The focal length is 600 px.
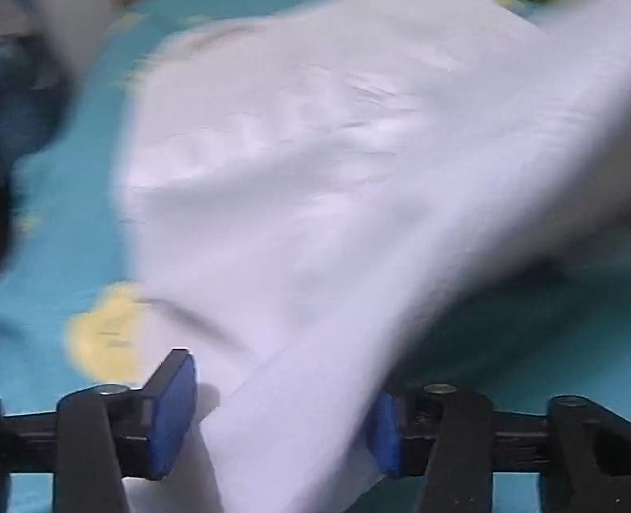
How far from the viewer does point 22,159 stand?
36.47 inches

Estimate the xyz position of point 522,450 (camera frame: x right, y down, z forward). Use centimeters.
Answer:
(3.6, 3.4, 9.6)

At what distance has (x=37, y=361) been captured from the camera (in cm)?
28.3

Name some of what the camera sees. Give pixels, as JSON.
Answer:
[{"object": "white T-shirt", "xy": [315, 175]}]

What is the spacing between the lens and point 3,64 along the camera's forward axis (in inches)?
33.16

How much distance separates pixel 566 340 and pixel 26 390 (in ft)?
0.82

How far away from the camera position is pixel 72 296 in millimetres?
324

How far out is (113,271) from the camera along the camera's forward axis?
1.101 feet

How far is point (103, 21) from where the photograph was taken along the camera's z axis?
3.923 ft

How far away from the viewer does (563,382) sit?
0.21 meters

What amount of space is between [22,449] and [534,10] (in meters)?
0.64

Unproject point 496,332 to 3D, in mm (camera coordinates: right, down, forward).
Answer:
(69, 29, 220)

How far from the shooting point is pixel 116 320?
296 millimetres
